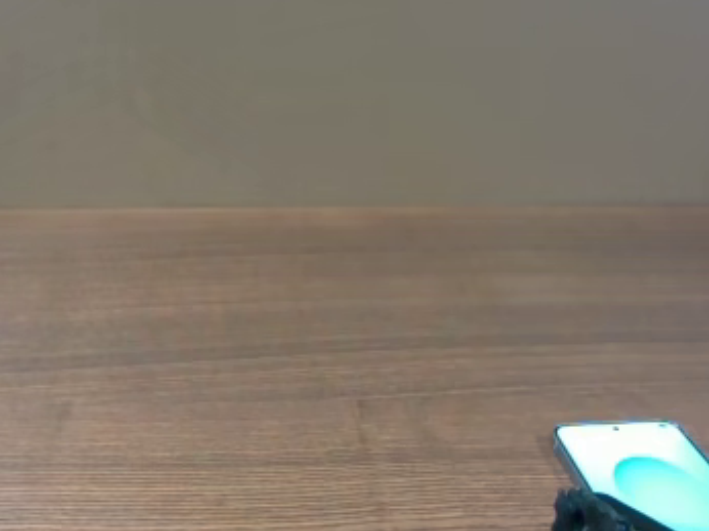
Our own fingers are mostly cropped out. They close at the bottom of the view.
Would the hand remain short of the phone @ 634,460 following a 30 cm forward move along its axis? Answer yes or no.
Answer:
no
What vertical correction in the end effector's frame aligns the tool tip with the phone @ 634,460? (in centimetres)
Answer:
The gripper should go 15.5 cm down.
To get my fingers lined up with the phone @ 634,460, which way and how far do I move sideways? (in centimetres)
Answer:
19.2 cm right or so.
